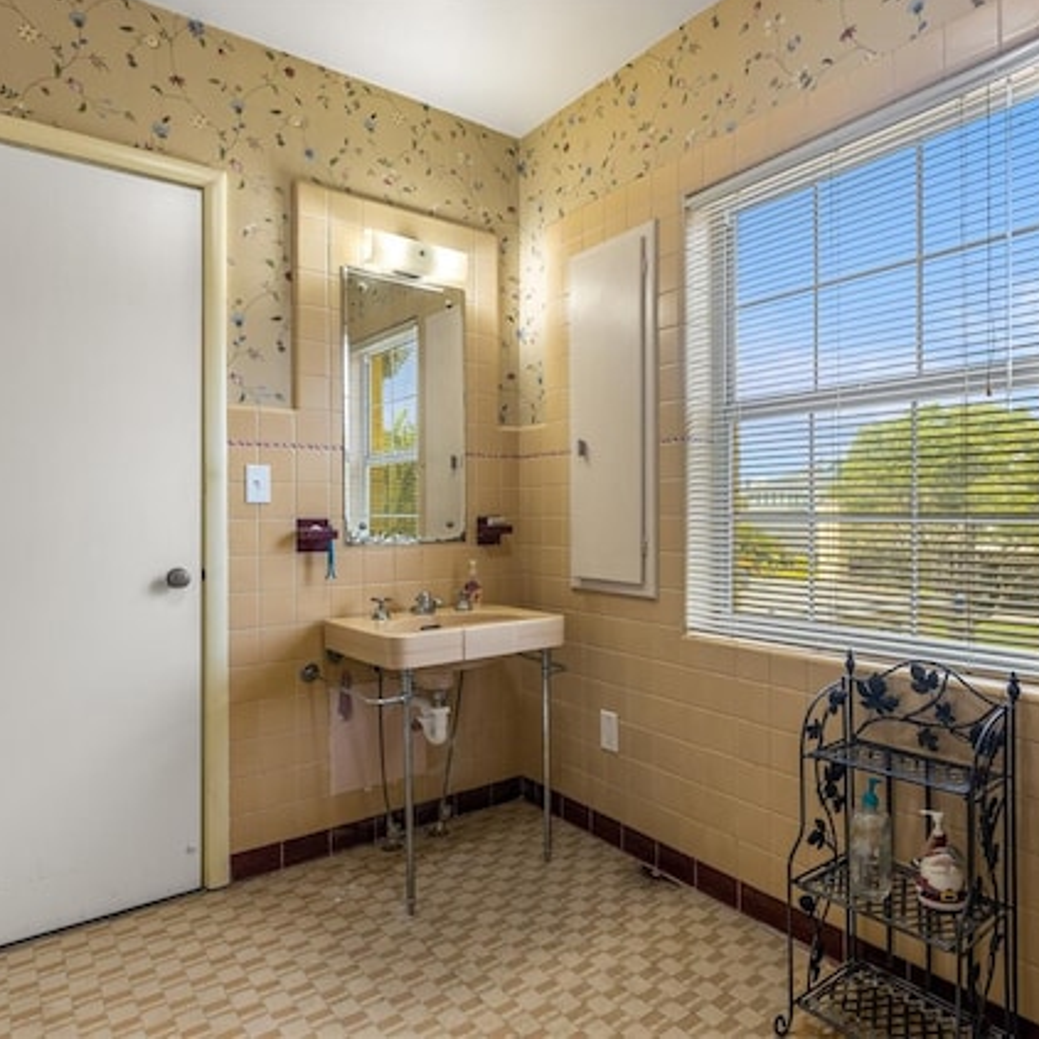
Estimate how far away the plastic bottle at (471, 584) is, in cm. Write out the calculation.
Edges: (476, 560), (466, 608)
Real size ≈ 18.3 cm
Size in the image = √((476 − 466)² + (608 − 560)²) = 49 px
Focal length ≈ 770 px
Depth = focal length × real size ÷ size in the image = 770 × 18.3 ÷ 49 = 287.6 cm
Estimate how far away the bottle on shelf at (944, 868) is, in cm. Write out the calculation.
Edges: (940, 811), (940, 912)
Real size ≈ 20.9 cm
Size in the image = 912 − 811 = 101 px
Depth = focal length × real size ÷ size in the image = 770 × 20.9 ÷ 101 = 159.3 cm
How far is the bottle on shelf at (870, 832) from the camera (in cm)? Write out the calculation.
Edges: (871, 777), (870, 903)
Real size ≈ 29.4 cm
Size in the image = √((871 − 870)² + (903 − 777)²) = 126 px
Depth = focal length × real size ÷ size in the image = 770 × 29.4 ÷ 126 = 179.7 cm
